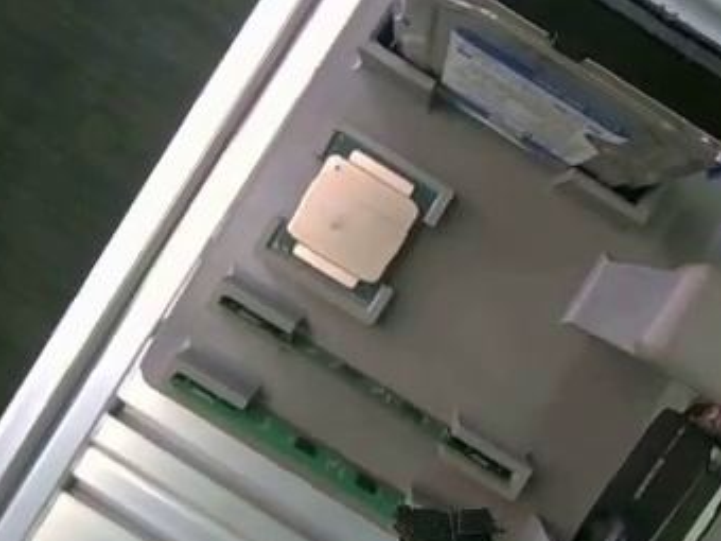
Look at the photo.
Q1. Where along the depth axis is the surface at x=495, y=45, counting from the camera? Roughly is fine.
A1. about 9 in

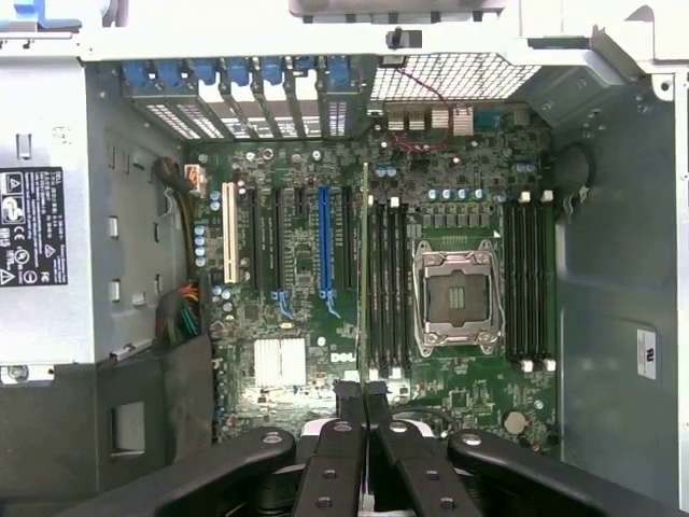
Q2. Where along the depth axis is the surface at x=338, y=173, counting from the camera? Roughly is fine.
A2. about 15 in

